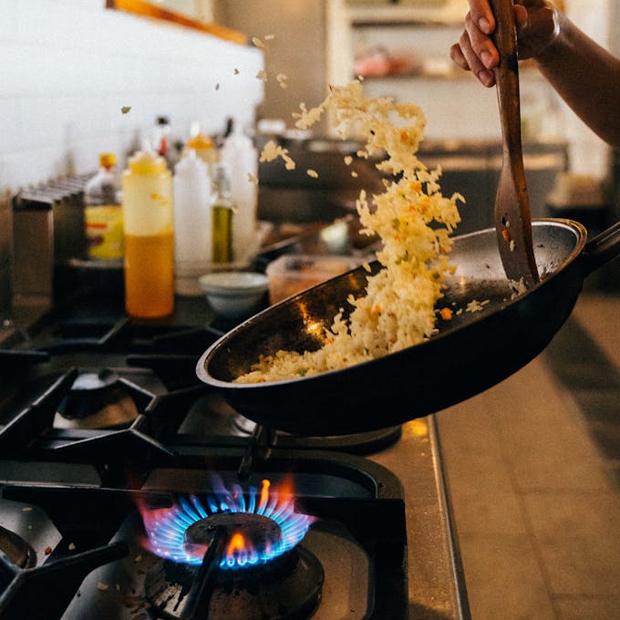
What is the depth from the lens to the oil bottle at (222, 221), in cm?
195.5
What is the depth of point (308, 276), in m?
1.63
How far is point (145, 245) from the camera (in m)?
1.66
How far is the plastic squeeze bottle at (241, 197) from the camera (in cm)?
233.2
